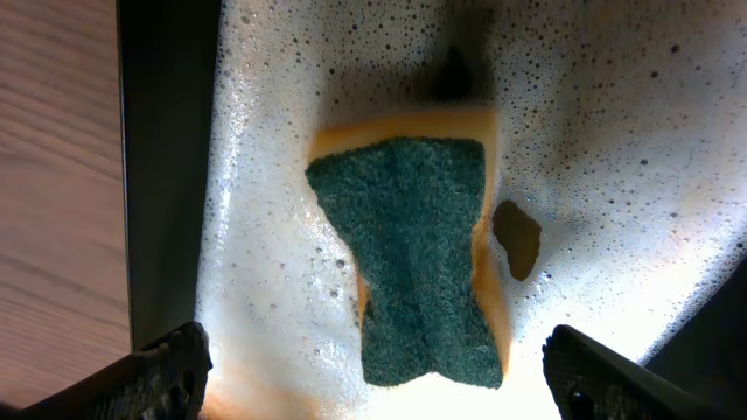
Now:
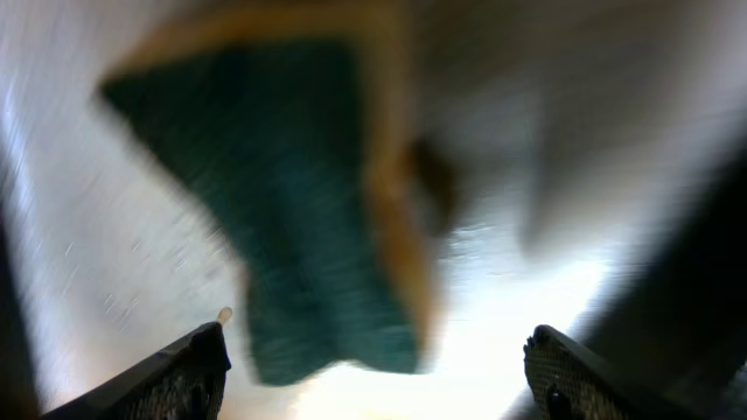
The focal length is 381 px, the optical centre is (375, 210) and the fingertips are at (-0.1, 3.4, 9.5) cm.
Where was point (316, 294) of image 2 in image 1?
[422, 314]
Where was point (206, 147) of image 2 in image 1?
[365, 208]
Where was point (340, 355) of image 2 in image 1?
[436, 366]
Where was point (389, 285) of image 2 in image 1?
[480, 312]
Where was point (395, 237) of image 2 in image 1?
[484, 275]
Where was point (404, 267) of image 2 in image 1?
[489, 300]
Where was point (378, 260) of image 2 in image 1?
[473, 292]
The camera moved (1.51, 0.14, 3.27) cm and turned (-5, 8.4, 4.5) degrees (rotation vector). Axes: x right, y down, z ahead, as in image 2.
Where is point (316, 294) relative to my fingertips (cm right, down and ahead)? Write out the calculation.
Match in image 1: (422, 314)
Lens distortion: small
Corrected for the turn = (422, 314) rotated by (5, -8.4, -4.5) degrees = (372, 277)
Disparity in x = 372 - 316 = 56 px
Pixels from centre = 372 - 375 = -3 px
Depth = (focal length · move right - pixels from centre · move ahead) / disparity = (381 · 1.51 - (-3) · 3.27) / 56 = (575.31 - (-9.81)) / 56 = 585.12 / 56 = 10.4 cm
Right of the camera = (x - centre x) · depth / focal length = (316 - 375) · 10.4 / 381 = -1.6 cm
Down from the camera = (y - centre y) · depth / focal length = (294 - 210) · 10.4 / 381 = 2.3 cm
Offset = (right, down, depth) - fingertips = (-1.6, 2.3, 10.4) - (-0.1, 3.4, 9.5) = (-1.5, -1.1, 0.9) cm
Would the fingertips close on that exact spot? maybe
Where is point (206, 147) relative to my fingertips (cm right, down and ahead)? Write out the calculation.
Match in image 1: (365, 208)
Lens distortion: small
Corrected for the turn = (365, 208) rotated by (5, -8.4, -4.5) degrees = (307, 177)
Disparity in x = 307 - 206 = 101 px
Pixels from centre = 307 - 375 = -68 px
Depth = (focal length · move right - pixels from centre · move ahead) / disparity = (381 · 1.51 - (-68) · 3.27) / 101 = (575.31 - (-222.36)) / 101 = 797.67 / 101 = 7.9 cm
Right of the camera = (x - centre x) · depth / focal length = (206 - 375) · 7.9 / 381 = -3.5 cm
Down from the camera = (y - centre y) · depth / focal length = (147 - 210) · 7.9 / 381 = -1.3 cm
Offset = (right, down, depth) - fingertips = (-3.5, -1.3, 7.9) - (-0.1, 3.4, 9.5) = (-3.4, -4.7, -1.6) cm
Would the fingertips close on that exact spot? no
